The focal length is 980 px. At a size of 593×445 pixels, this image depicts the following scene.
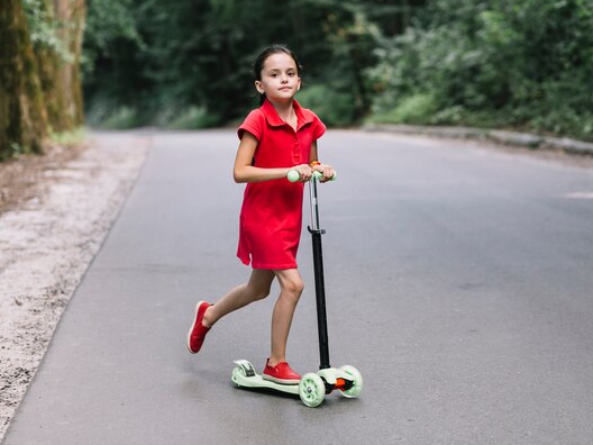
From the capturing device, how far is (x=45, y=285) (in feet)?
25.3

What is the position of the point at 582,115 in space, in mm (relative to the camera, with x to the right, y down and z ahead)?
(5669, -2128, 19576)

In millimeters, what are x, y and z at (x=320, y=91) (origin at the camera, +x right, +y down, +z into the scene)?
(967, -5245, 39393)

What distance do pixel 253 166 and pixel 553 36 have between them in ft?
61.8

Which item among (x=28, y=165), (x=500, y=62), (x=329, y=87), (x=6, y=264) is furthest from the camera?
(x=329, y=87)

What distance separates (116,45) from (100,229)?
2321 inches

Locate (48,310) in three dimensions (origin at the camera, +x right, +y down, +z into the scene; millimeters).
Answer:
(-1745, 621, 6895)

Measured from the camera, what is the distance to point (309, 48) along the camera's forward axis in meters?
43.8

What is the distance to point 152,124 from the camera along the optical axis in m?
65.4

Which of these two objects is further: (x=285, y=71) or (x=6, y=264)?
(x=6, y=264)

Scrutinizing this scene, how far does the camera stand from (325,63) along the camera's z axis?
44.0m

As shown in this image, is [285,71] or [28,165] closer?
[285,71]

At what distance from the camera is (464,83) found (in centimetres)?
2744

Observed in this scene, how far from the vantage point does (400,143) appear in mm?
23745

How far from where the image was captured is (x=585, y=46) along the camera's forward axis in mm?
20990

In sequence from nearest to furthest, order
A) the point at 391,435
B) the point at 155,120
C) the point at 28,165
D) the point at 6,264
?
the point at 391,435 < the point at 6,264 < the point at 28,165 < the point at 155,120

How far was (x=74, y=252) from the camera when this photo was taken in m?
9.31

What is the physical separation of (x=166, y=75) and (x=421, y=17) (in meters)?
21.8

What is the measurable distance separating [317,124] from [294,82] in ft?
0.99

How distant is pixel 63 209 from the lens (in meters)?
12.2

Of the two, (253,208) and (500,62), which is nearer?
(253,208)

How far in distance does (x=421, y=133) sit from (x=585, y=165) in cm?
1164

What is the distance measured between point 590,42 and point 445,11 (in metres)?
13.5
